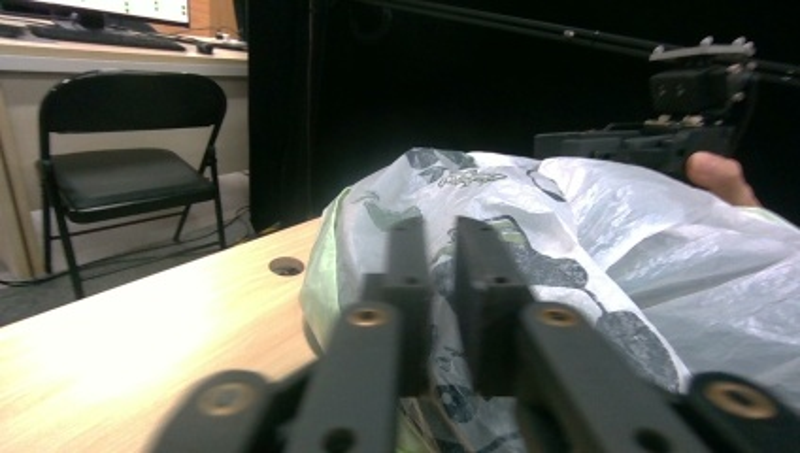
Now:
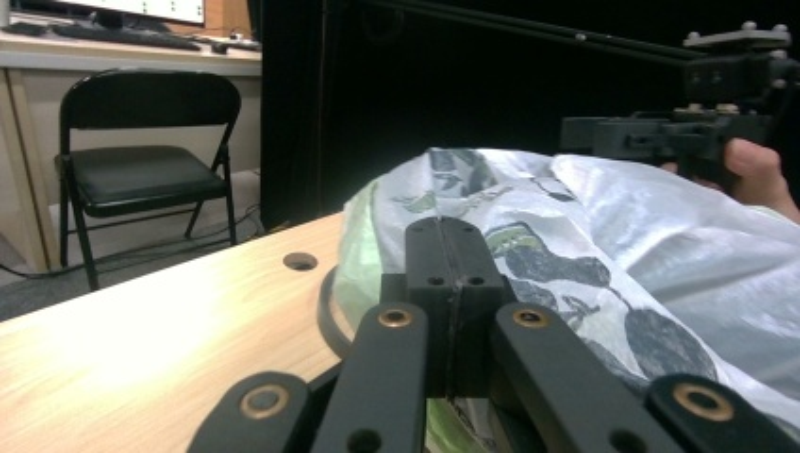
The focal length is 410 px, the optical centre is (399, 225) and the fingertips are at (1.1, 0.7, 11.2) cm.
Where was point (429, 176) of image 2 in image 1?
[410, 175]
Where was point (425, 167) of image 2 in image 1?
[406, 166]
